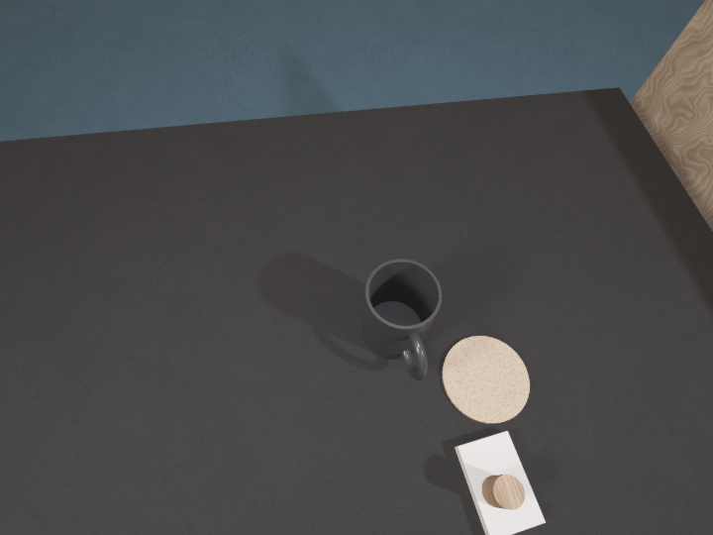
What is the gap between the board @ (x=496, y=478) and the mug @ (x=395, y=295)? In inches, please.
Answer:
3
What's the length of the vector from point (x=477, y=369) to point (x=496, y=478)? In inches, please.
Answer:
5
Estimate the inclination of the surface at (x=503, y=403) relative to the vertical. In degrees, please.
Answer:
90
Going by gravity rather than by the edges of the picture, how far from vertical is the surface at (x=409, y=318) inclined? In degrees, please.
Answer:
90
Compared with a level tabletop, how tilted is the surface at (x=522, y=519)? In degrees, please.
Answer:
0
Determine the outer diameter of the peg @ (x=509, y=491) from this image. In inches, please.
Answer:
1
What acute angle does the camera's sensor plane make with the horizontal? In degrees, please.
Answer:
28
